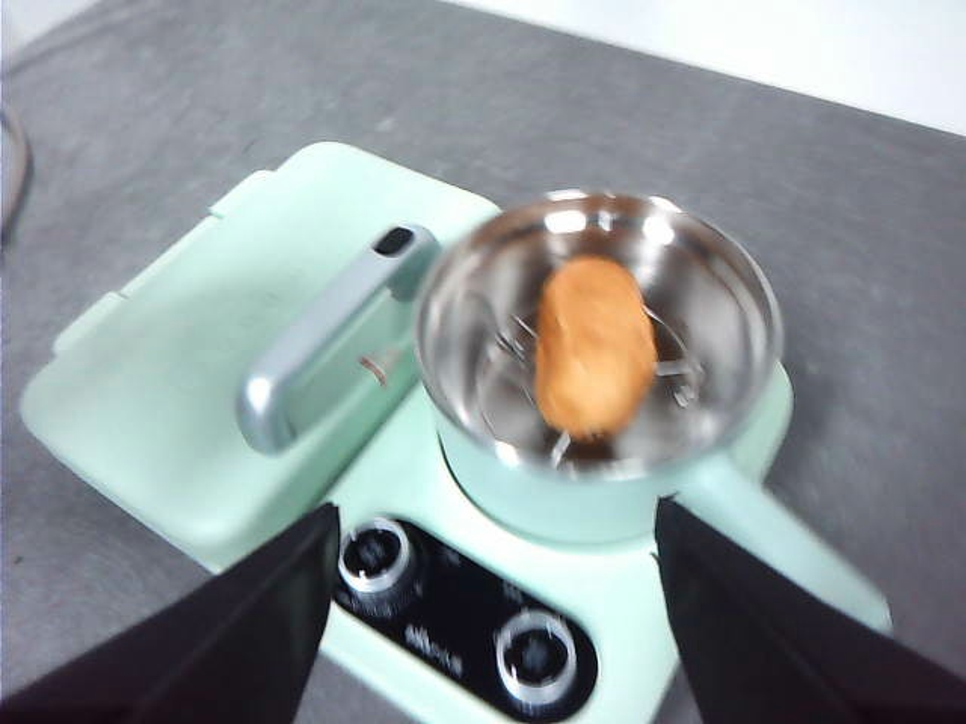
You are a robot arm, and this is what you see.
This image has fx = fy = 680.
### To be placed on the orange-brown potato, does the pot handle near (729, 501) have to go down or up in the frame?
up

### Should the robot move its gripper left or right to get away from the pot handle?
left

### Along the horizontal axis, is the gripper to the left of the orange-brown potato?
yes

